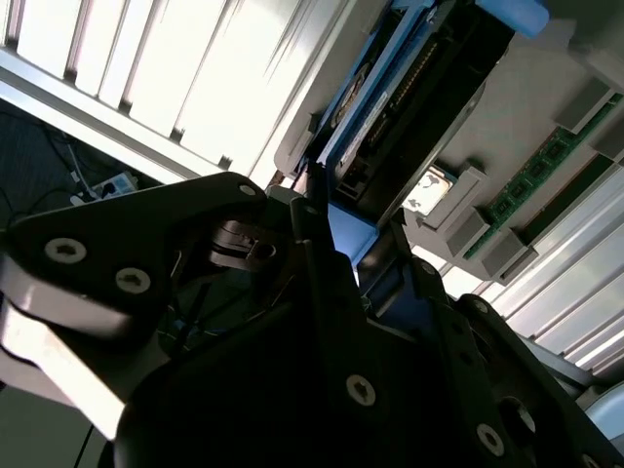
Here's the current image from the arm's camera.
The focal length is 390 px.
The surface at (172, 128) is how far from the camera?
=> About 278 millimetres.
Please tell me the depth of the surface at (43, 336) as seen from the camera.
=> About 65 millimetres.
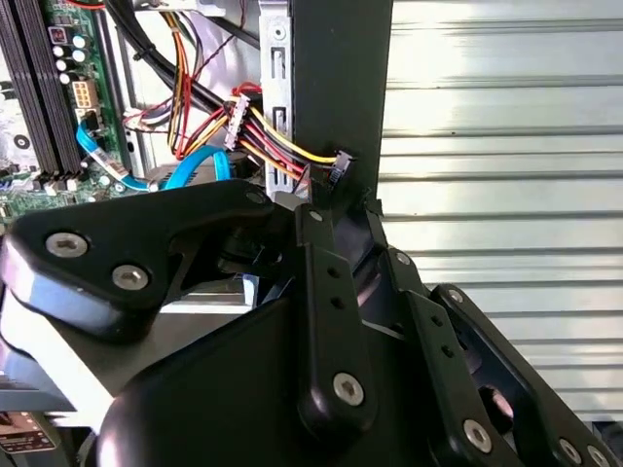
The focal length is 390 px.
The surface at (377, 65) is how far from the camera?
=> About 147 millimetres.
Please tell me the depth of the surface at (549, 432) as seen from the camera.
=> About 80 millimetres.
